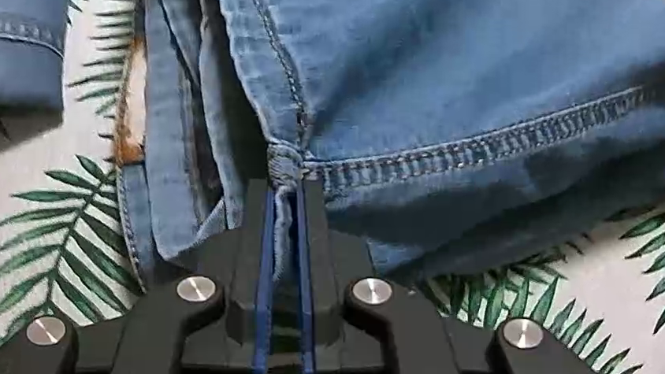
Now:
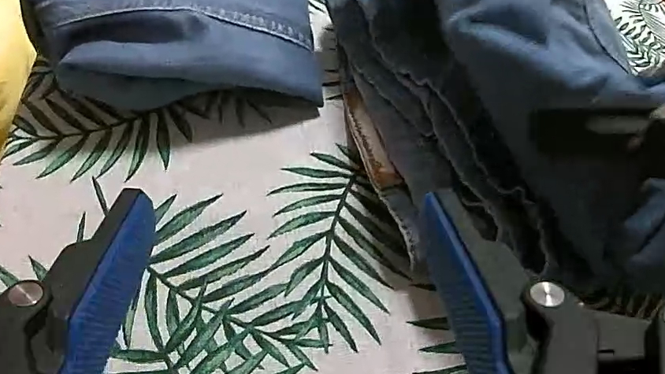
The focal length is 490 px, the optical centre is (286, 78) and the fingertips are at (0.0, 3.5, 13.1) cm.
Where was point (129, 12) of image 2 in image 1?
out of view
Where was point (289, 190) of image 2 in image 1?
[13, 222]
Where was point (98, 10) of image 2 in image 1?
out of view
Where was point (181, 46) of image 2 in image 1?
out of view
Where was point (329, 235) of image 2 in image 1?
[52, 274]
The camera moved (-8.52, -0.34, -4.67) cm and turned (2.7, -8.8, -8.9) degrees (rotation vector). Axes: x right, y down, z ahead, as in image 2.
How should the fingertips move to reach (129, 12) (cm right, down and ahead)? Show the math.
In image 1: out of view, so can't triangulate
Depth ≈ 21.9 cm
Right of the camera ≈ -7.3 cm
Down from the camera ≈ -3.0 cm
From the fingertips = (right, down, depth) - fingertips = (-7.3, -3.0, 21.9) - (0.0, 3.5, 13.1) = (-7.3, -6.5, 8.8) cm
Is that point where the fingertips would close? no
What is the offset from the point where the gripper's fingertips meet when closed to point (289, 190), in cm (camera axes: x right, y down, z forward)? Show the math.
In image 1: (13, 222)
Lens distortion: too large to triangulate
Depth ≈ 21.3 cm
Right of the camera = (x - centre x) * depth / focal length = (289 - 286) * 21.3 / 490 = 0.1 cm
Down from the camera = (y - centre y) * depth / focal length = (190 - 78) * 21.3 / 490 = 4.9 cm
From the fingertips = (right, down, depth) - fingertips = (0.1, 4.9, 21.3) - (0.0, 3.5, 13.1) = (0.1, 1.4, 8.2) cm
Is that point where the fingertips would close? no
